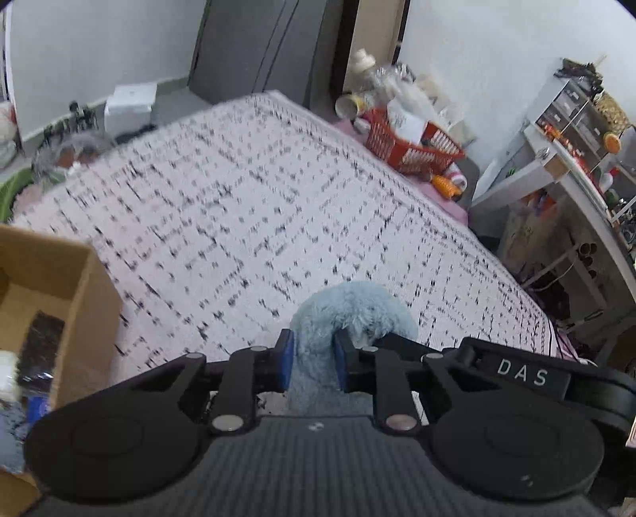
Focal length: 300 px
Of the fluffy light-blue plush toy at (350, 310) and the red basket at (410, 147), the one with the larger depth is the red basket.
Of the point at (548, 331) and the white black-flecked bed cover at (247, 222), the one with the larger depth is the point at (548, 331).
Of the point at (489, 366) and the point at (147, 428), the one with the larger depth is the point at (489, 366).
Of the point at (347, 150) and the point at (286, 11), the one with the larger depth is the point at (286, 11).
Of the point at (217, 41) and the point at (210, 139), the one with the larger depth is the point at (217, 41).
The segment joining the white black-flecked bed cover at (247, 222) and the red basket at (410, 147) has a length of 12.6 inches.
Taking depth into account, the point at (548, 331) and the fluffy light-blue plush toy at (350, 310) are 20.3 inches apart.
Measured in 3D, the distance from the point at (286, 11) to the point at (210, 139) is 34.6 inches.
